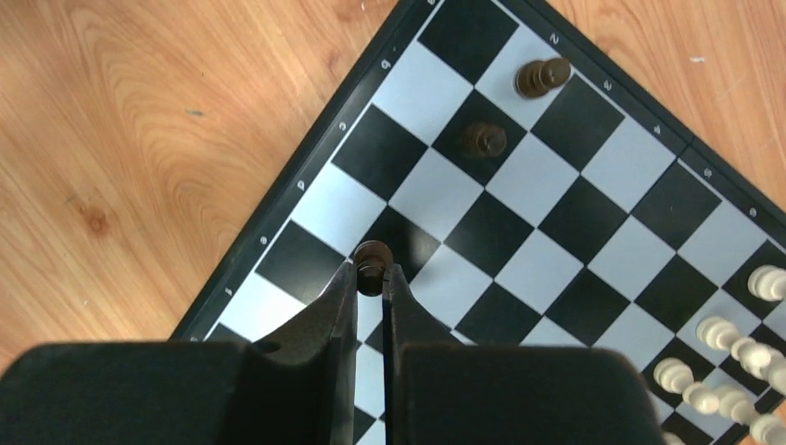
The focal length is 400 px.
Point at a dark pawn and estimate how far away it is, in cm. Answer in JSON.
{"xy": [541, 76], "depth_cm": 15.0}
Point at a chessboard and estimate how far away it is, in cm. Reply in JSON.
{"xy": [585, 235], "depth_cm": 18.8}
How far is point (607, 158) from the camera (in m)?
0.180
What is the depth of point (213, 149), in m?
0.190
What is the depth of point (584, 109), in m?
0.175
